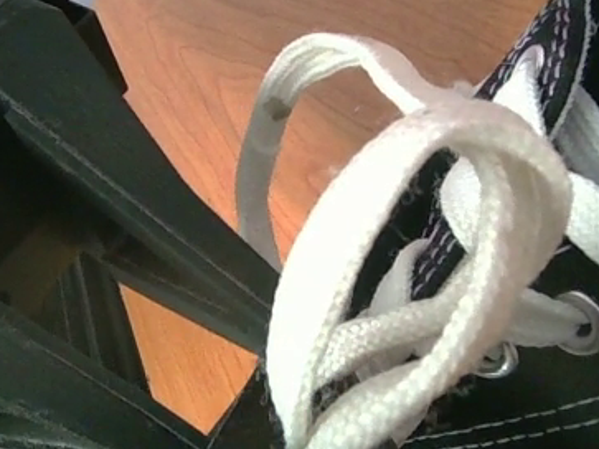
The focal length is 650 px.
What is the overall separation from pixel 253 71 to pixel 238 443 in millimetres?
227

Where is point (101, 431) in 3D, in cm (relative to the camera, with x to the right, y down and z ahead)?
(-2.8, 2.9, 9.2)

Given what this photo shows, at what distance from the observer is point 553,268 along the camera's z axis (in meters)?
0.097

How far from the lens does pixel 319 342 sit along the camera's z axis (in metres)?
0.077

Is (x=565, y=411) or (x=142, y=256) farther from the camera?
(x=142, y=256)

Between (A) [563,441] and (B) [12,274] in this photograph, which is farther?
(B) [12,274]

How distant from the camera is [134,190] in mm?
103

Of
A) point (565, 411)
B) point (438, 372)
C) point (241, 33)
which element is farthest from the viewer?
point (241, 33)

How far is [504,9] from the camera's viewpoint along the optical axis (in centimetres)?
16.3

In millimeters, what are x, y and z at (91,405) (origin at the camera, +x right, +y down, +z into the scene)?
(-29, 25, 93)

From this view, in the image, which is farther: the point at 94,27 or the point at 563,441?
the point at 94,27

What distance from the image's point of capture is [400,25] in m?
0.198

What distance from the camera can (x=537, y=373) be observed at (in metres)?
0.102

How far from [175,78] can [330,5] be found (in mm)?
147

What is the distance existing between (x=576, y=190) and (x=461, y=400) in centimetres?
4.4

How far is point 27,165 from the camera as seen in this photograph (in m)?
0.131

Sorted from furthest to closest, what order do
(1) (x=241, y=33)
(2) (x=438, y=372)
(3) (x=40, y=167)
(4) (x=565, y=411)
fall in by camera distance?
(1) (x=241, y=33) → (3) (x=40, y=167) → (4) (x=565, y=411) → (2) (x=438, y=372)

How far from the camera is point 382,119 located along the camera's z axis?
196 mm

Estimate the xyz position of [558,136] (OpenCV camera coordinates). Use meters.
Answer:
(0.038, -0.013, 0.095)

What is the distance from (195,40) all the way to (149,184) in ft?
0.850

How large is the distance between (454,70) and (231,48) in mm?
152

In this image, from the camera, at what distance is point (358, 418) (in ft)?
0.238

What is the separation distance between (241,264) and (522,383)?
4.8 centimetres
